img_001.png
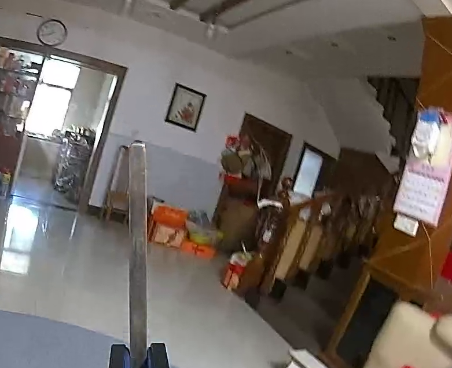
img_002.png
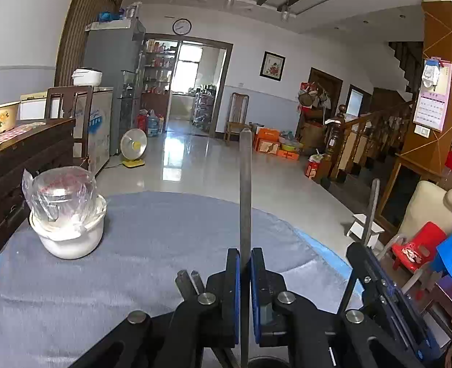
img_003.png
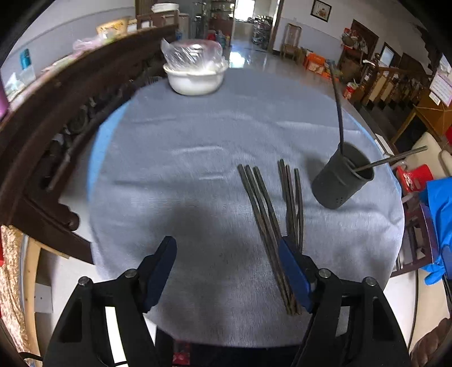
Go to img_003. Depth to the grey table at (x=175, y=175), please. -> Approximately 0.28 m.
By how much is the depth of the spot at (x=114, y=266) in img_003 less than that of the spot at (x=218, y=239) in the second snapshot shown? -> 0.34 m.
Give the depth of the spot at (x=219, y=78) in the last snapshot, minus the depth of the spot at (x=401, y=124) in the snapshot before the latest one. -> -2.42 m.
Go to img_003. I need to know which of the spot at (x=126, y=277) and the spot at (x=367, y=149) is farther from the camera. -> The spot at (x=367, y=149).
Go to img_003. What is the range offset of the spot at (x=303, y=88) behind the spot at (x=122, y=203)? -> Approximately 0.33 m.
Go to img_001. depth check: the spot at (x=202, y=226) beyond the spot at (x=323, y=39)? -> Yes.
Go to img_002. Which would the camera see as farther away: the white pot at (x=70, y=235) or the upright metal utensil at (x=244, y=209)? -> The white pot.
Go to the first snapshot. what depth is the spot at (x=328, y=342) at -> Approximately 2.26 m.
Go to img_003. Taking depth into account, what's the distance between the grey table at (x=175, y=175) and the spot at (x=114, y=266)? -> Approximately 0.18 m.
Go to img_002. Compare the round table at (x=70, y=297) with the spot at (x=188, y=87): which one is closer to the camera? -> The round table at (x=70, y=297).
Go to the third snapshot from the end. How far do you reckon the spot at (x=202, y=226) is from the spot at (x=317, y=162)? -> Approximately 2.55 m.
